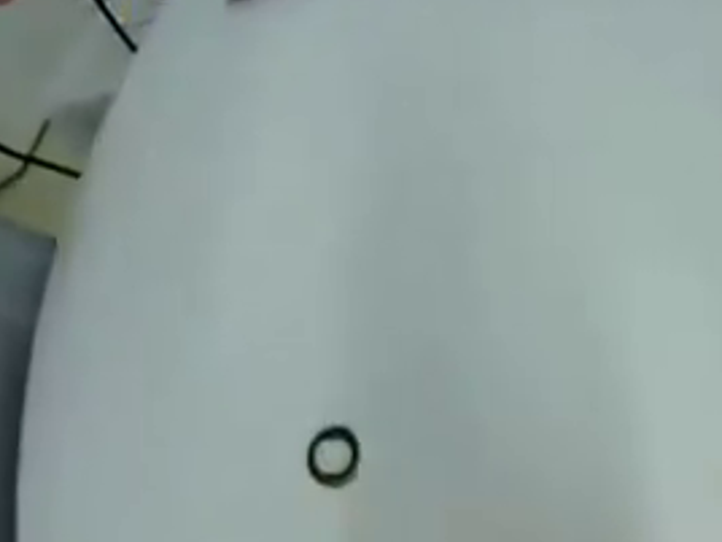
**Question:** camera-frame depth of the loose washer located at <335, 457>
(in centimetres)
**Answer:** 16.9 cm

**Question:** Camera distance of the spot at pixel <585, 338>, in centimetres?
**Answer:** 16.3 cm

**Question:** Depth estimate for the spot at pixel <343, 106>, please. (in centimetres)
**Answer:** 25.2 cm

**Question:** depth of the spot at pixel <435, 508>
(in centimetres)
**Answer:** 15.1 cm

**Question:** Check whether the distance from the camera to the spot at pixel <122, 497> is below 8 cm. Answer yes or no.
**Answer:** no

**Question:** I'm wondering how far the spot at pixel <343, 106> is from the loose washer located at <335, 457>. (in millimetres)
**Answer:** 154 mm

